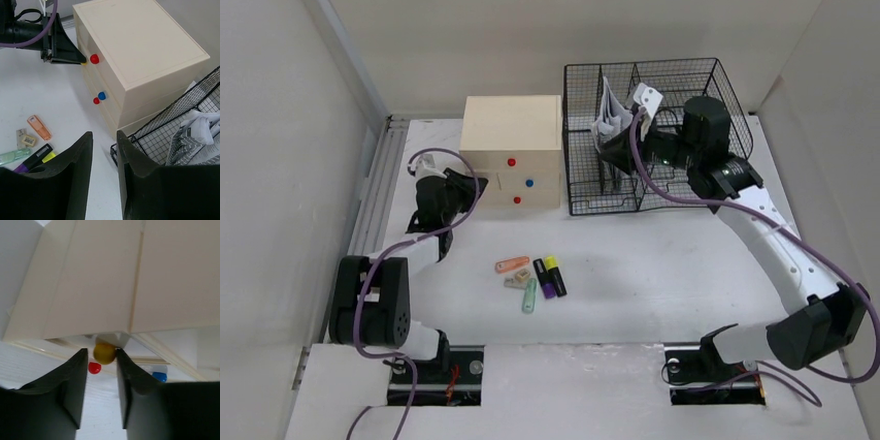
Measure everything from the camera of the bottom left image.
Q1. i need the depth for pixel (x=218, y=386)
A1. 1.3 inches

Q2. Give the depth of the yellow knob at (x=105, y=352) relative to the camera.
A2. 5.5 inches

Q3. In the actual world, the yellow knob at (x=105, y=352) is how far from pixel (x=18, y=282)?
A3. 5.9 inches

